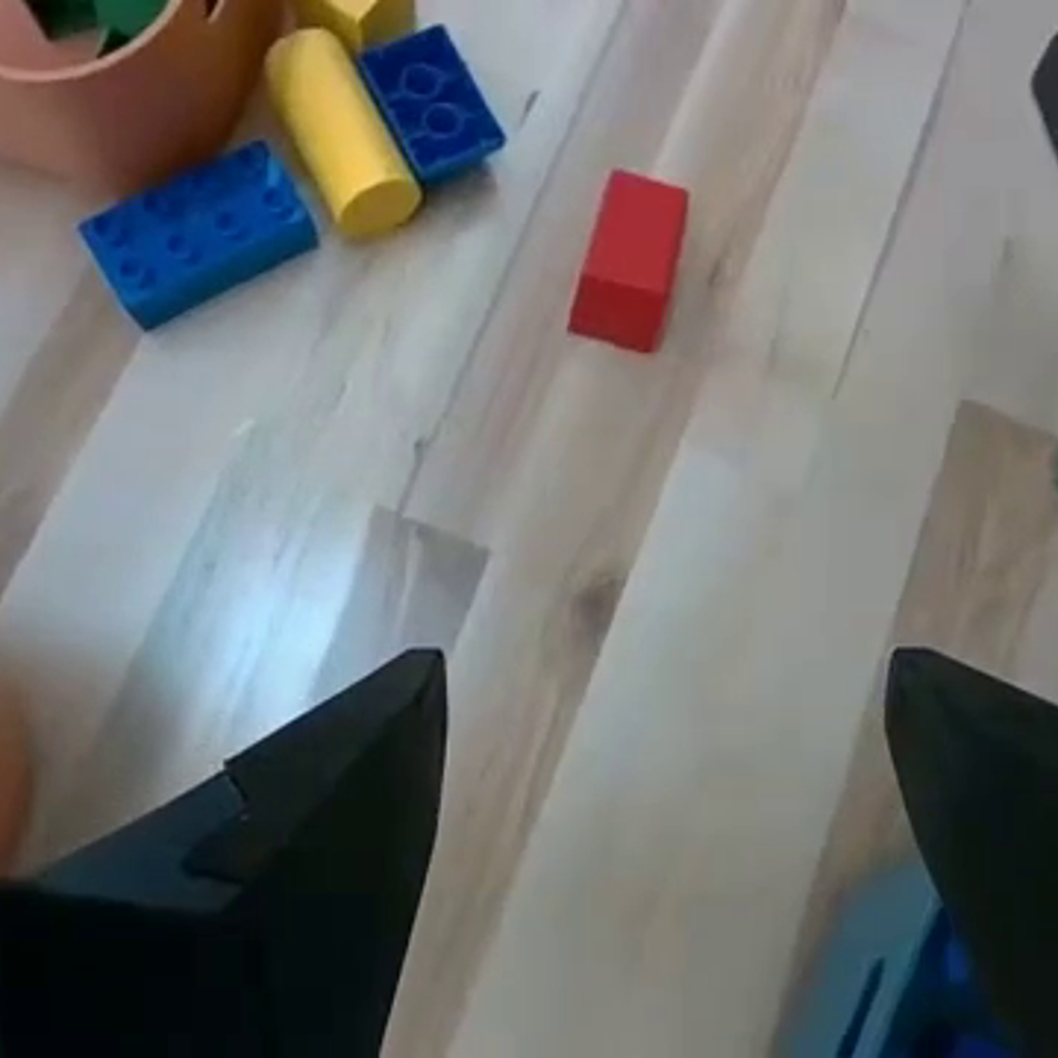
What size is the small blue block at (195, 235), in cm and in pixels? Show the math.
Real size ≈ 6.4 cm
Edges: (106, 281), (295, 186)
Apparent size = √((295 − 106)² + (281 − 186)²) = 212 px
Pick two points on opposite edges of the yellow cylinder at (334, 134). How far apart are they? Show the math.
Real size ≈ 2.8 cm
Edges: (301, 153), (378, 111)
Apparent size = √((378 − 301)² + (153 − 111)²) = 88 px
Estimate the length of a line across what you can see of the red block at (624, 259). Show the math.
Real size ≈ 2.8 cm
Edges: (591, 250), (673, 273)
Apparent size = √((673 − 591)² + (273 − 250)²) = 85 px
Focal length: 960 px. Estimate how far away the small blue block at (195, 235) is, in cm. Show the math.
Distance = focal length × real size ÷ apparent size = 960 × 6.4 ÷ 212 = 29.0 cm
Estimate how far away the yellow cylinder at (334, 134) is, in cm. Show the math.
Distance = focal length × real size ÷ apparent size = 960 × 2.8 ÷ 88 = 30.5 cm
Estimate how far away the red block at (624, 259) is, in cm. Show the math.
Distance = focal length × real size ÷ apparent size = 960 × 2.8 ÷ 85 = 31.6 cm
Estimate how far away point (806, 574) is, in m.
0.32
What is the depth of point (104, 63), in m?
0.24
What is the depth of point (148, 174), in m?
0.30
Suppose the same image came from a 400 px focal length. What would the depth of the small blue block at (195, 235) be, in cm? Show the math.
Distance = focal length × real size ÷ apparent size = 400 × 6.4 ÷ 212 = 12.1 cm
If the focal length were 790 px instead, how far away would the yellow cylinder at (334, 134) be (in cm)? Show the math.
Distance = focal length × real size ÷ apparent size = 790 × 2.8 ÷ 88 = 25.1 cm
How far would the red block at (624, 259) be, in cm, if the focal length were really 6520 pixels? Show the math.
Distance = focal length × real size ÷ apparent size = 6520 × 2.8 ÷ 85 = 214.8 cm
